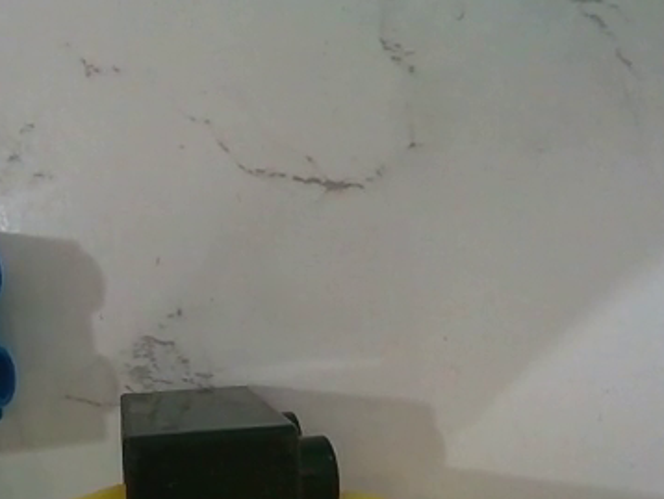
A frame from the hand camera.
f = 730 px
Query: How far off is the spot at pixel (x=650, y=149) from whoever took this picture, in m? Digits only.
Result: 0.112
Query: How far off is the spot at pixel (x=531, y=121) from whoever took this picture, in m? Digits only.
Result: 0.112
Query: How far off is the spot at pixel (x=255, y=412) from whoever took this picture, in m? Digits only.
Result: 0.089
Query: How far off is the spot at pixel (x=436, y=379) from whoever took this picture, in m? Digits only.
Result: 0.111
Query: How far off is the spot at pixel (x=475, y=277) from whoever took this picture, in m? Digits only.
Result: 0.112
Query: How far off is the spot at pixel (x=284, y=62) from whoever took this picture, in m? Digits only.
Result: 0.113
